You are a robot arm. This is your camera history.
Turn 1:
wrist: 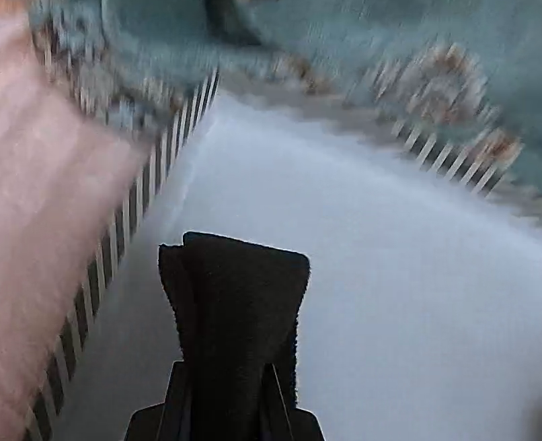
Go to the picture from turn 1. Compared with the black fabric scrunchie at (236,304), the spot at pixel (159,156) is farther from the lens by 6.4 centimeters.
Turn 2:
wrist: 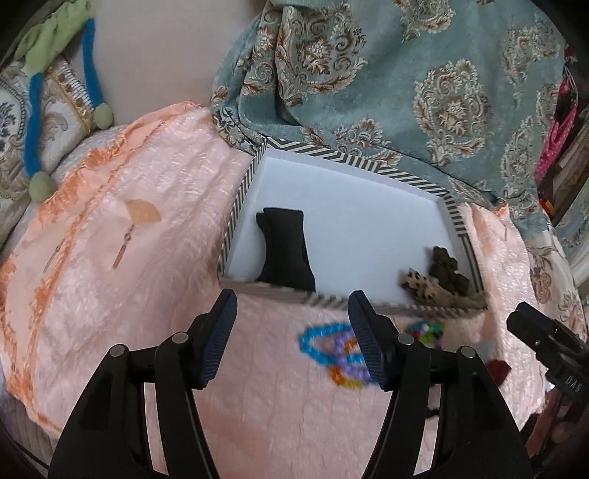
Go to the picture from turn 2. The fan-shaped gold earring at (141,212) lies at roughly 25.0 centimeters from the camera.
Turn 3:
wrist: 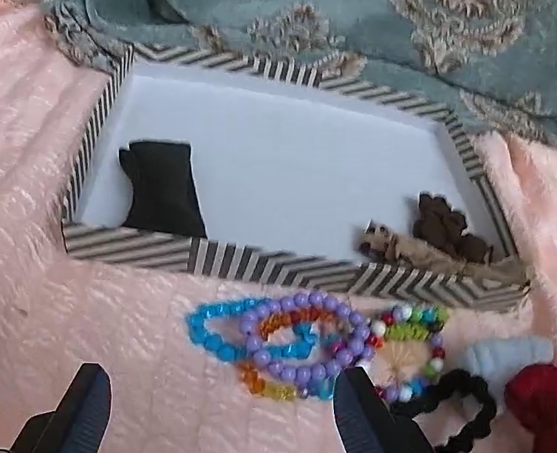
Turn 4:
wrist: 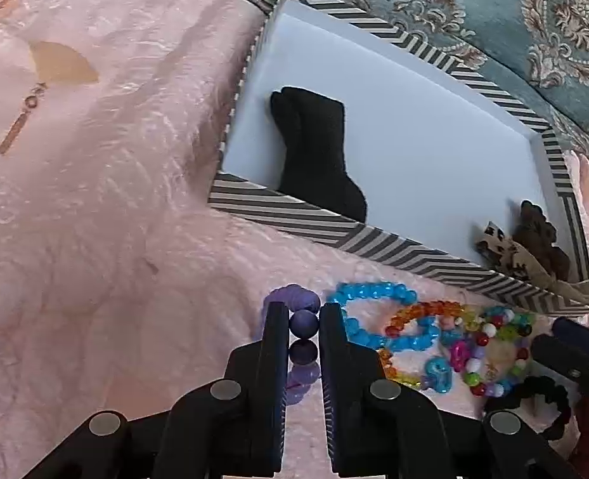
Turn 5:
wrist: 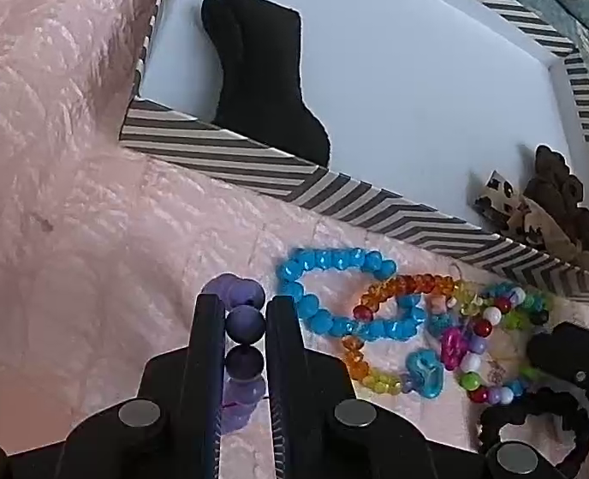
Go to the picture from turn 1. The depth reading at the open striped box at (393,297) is 19.9 centimeters.
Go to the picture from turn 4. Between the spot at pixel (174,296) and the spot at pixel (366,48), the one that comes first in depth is the spot at pixel (174,296).
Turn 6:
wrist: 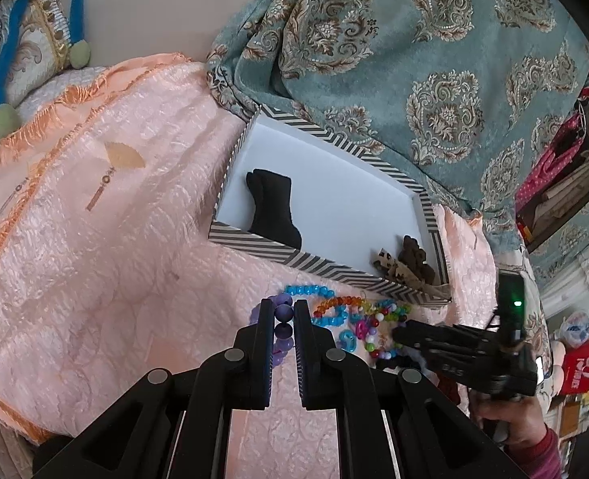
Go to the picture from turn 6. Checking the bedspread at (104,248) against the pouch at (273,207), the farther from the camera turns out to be the pouch.
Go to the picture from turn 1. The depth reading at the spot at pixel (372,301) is 19.5 centimeters.
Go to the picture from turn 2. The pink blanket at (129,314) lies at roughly 14.7 centimeters from the camera.
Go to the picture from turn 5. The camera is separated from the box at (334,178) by 21.2 centimeters.
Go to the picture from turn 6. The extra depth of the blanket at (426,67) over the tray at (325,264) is 12.2 centimeters.
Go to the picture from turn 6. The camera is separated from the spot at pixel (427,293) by 27.4 centimeters.
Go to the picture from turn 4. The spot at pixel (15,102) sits 19.9 centimeters from the camera.
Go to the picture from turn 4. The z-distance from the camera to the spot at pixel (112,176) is 17.1 centimeters.
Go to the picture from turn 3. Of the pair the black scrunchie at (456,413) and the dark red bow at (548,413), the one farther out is the black scrunchie.
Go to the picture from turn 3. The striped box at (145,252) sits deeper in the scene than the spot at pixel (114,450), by 6.5 centimeters.
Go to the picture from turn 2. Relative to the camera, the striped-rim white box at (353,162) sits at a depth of 32.9 centimeters.
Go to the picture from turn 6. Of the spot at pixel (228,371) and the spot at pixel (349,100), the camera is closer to the spot at pixel (228,371).
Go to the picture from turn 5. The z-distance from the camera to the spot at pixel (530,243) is 27.2 centimeters.
